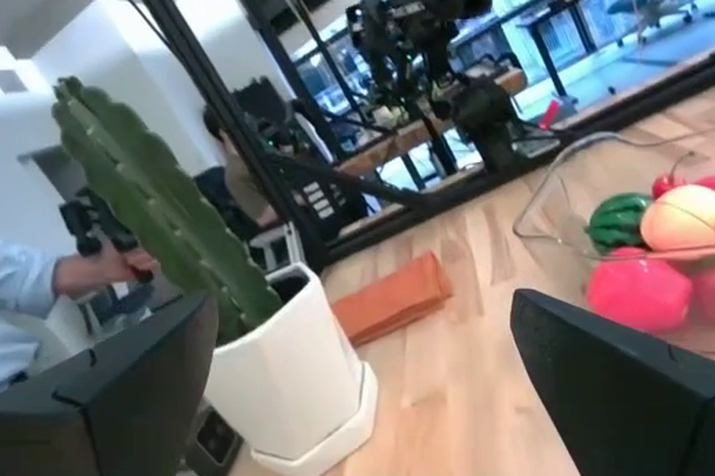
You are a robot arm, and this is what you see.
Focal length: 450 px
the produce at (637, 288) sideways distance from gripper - 186 millimetres to the right
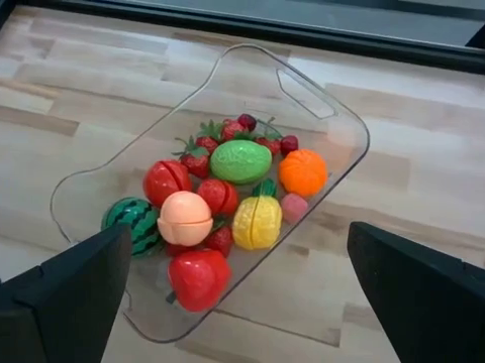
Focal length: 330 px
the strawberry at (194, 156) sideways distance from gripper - 38 millimetres to the left
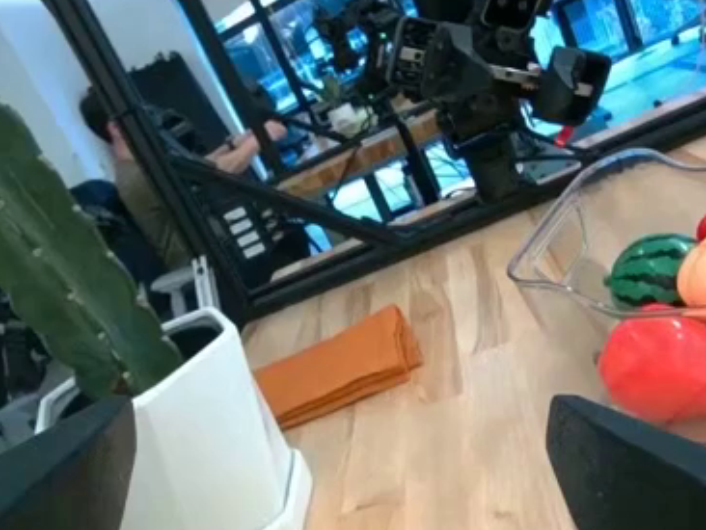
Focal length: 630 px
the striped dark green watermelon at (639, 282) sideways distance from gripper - 190 millimetres to the right
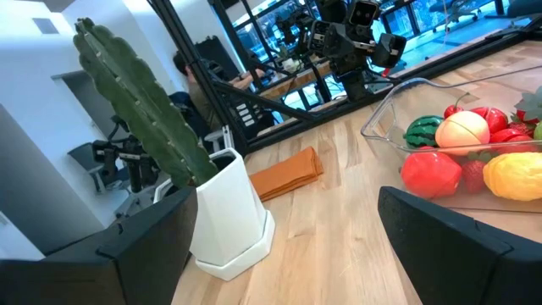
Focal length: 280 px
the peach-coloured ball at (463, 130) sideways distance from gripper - 203 millimetres to the right
